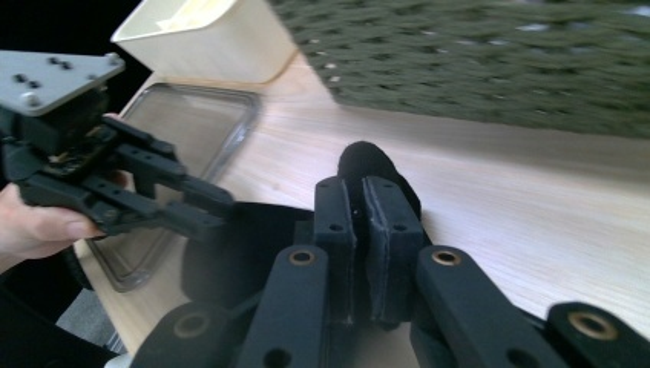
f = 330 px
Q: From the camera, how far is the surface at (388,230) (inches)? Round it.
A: About 3 inches.
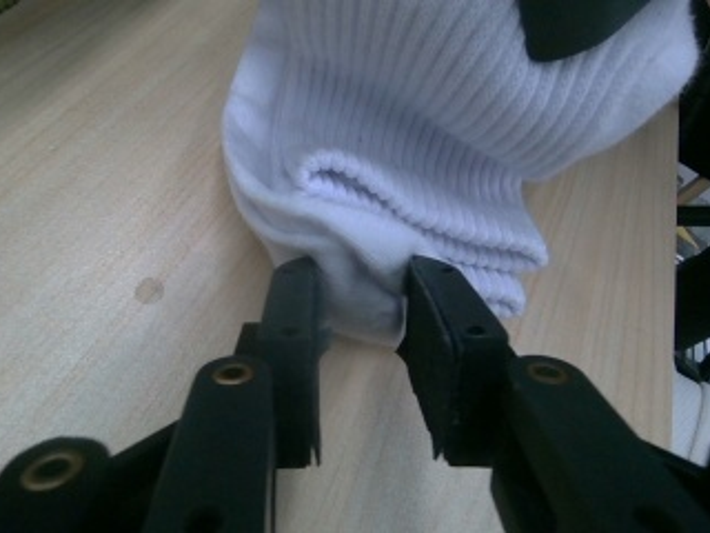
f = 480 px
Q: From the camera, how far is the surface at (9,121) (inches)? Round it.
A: About 4 inches.
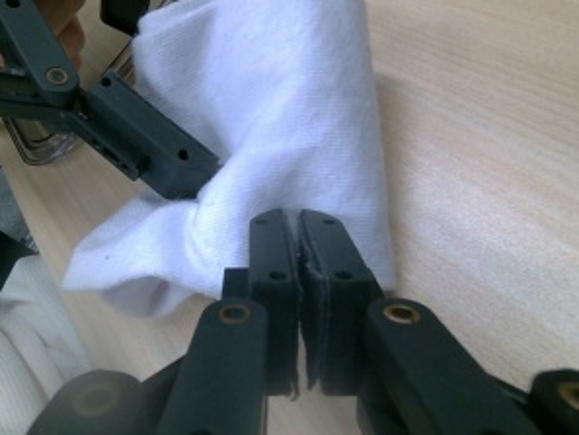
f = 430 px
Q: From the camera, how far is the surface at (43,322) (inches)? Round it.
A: About 11 inches.
